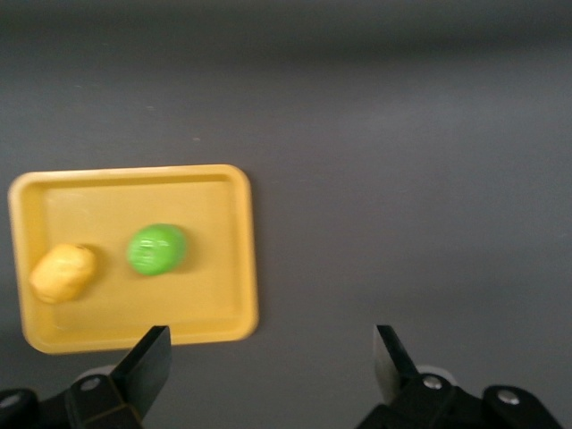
Operator: What's the camera depth reading for the point at (335, 117)? Give it in millimetres. Just the number.
Robot: 539
Operator: Say the depth of the point at (218, 379). Give it in millimetres. Just the number.
Robot: 558
Operator: Tell me the distance from the viewpoint to the point at (473, 28). Give it in millimetres. Just the number.
Robot: 545
Operator: Estimate depth: the point at (193, 183). Give it in millimetres. Just the number.
Robot: 529
